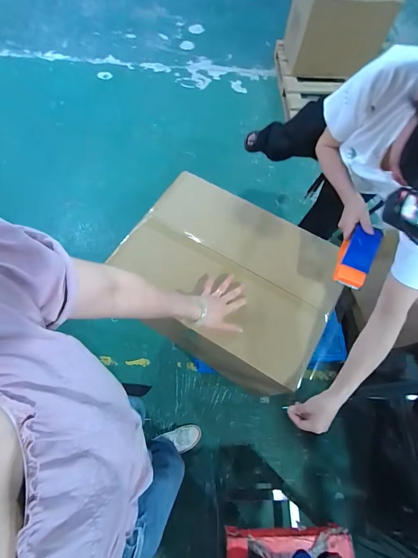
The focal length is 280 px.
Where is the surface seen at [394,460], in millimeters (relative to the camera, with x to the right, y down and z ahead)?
(855, 836, 1260)

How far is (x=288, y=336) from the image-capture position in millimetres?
691

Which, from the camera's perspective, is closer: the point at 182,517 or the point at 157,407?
the point at 182,517

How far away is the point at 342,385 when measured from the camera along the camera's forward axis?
21.16 inches

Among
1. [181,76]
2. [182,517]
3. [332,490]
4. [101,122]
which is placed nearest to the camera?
[182,517]

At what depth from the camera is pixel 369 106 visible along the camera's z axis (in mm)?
567

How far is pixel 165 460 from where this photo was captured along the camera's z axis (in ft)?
2.387

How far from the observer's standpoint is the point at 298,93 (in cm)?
215.2

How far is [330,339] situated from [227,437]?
0.616 meters

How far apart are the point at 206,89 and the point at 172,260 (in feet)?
7.147

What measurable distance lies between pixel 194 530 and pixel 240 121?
2338 mm

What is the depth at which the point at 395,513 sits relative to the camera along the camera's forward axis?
112.4cm

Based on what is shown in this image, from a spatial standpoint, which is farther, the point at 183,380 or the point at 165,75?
the point at 165,75

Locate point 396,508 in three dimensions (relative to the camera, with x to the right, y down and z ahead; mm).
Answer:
(788, 962, 1142)

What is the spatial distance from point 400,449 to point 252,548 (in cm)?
105.7

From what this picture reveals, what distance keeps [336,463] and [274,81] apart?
2.751 metres

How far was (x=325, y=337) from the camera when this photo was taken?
111.2 cm

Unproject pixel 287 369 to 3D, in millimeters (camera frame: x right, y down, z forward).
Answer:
(186, 215, 653)

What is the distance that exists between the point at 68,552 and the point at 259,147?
5.548 ft

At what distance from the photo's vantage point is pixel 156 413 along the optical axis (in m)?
1.240

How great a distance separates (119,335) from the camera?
1370mm

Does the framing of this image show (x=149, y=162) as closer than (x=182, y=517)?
No

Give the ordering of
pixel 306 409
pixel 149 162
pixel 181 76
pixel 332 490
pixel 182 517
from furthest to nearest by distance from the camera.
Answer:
1. pixel 181 76
2. pixel 149 162
3. pixel 332 490
4. pixel 182 517
5. pixel 306 409
